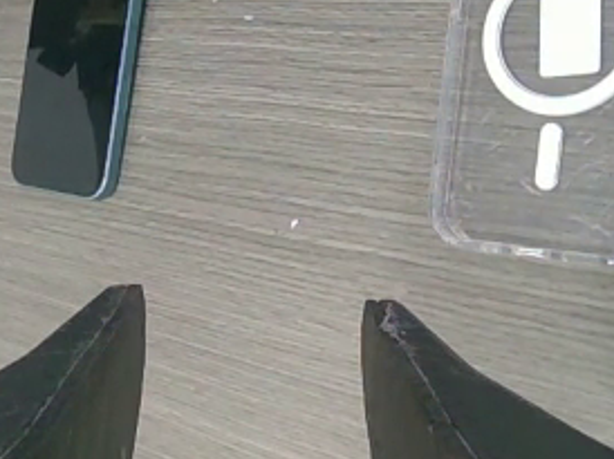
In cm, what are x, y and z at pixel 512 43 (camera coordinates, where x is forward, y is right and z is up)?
(30.3, 7.0, 6.4)

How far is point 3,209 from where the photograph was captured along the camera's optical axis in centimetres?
44.6

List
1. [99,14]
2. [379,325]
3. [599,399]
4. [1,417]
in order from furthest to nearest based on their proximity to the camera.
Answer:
[99,14] > [599,399] > [379,325] > [1,417]

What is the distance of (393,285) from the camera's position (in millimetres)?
323

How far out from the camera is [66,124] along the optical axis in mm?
415

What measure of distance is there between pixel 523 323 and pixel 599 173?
0.181 ft

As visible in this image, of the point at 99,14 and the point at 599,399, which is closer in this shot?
the point at 599,399

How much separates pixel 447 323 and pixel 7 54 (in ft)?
0.92

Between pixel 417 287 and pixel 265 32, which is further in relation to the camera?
pixel 265 32

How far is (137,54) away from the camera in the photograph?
1.316 feet

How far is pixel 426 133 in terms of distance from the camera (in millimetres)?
320

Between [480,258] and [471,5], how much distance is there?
0.09 meters

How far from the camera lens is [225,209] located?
1.207 feet

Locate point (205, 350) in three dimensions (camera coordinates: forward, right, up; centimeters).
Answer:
(36.9, -4.3, -5.1)

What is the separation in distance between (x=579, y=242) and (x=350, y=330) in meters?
0.09

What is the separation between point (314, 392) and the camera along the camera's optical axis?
33.9 cm

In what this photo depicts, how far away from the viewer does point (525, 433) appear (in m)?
0.09

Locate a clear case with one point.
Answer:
[572,23]
